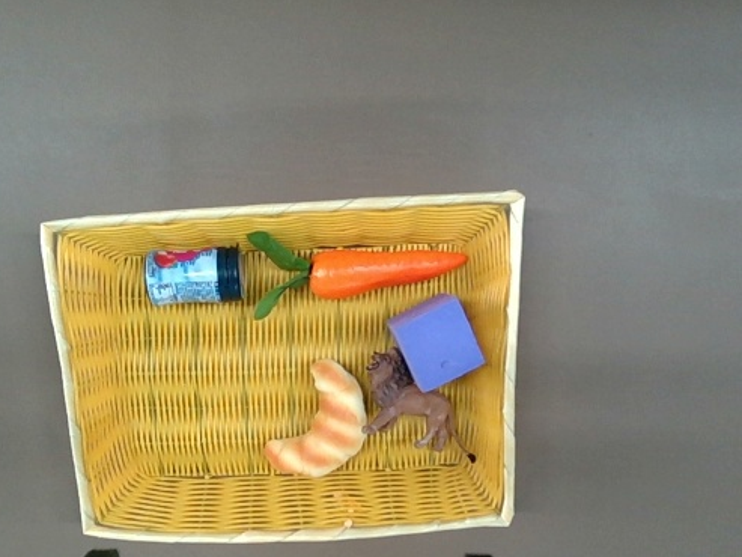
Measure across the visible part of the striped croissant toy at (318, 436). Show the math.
Actual span ≈ 10.2 cm
Opposite edges: (298, 473), (352, 377)
Span in pixels = √((352 − 298)² + (473 − 377)²) = 110 px
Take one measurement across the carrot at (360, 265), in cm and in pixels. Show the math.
Actual span ≈ 15.5 cm
Opposite edges: (291, 272), (465, 255)
Span in pixels = √((465 − 291)² + (272 − 255)²) = 175 px
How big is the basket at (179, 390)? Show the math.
Actual span ≈ 38.4 cm
Opposite edges: (64, 387), (516, 359)
Span in pixels = √((516 − 64)² + (387 − 359)²) = 453 px
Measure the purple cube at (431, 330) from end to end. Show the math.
Actual span ≈ 7.0 cm
Opposite edges: (419, 304), (455, 378)
Span in pixels = √((455 − 419)² + (378 − 304)²) = 82 px
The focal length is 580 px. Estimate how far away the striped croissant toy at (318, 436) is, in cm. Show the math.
Depth = focal length × actual span / span in pixels = 580 × 10.2 / 110 = 53.8 cm
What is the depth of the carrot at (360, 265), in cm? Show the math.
Depth = focal length × actual span / span in pixels = 580 × 15.5 / 175 = 51.4 cm
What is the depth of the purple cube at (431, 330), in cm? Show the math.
Depth = focal length × actual span / span in pixels = 580 × 7.0 / 82 = 49.5 cm
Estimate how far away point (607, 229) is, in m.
0.53
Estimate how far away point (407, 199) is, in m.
0.46
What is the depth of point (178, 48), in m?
0.50
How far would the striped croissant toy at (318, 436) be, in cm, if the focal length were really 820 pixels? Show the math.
Depth = focal length × actual span / span in pixels = 820 × 10.2 / 110 = 76.0 cm
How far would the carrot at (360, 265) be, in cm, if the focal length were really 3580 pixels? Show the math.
Depth = focal length × actual span / span in pixels = 3580 × 15.5 / 175 = 317.1 cm
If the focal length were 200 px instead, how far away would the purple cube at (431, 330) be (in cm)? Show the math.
Depth = focal length × actual span / span in pixels = 200 × 7.0 / 82 = 17.1 cm
